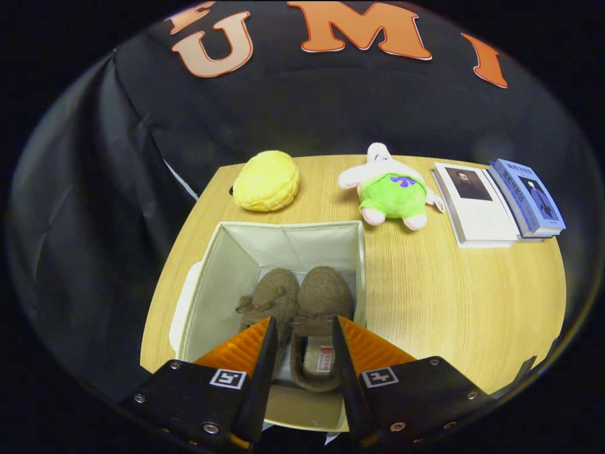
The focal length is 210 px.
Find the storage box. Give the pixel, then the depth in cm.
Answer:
[224,265], 26.8 cm

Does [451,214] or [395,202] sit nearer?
[395,202]

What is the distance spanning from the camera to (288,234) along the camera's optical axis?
25.4 centimetres

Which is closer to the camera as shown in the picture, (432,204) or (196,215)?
(432,204)

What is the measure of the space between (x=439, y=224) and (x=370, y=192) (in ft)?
0.624

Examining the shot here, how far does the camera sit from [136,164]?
0.628 m

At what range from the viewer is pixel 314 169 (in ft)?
1.873

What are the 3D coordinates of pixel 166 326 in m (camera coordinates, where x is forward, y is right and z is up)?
(0.350, -0.321, -0.260)

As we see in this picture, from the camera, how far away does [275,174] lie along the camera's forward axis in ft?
1.405

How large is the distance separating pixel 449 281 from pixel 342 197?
32.1 centimetres

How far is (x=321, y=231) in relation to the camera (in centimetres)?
23.6

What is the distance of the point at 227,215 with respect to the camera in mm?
525

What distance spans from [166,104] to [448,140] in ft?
3.402

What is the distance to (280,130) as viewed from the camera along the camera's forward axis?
628 millimetres

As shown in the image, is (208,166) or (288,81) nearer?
(288,81)

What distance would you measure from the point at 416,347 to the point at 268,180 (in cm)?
46.0

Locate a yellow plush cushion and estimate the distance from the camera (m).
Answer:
(266, 180), 0.422 m

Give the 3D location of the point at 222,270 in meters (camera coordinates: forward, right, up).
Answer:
(0.263, -0.110, -0.068)

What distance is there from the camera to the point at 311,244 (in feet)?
0.872

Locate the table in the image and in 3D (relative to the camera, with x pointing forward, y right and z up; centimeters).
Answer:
(463, 302), at (26.8, 29.5, -15.5)
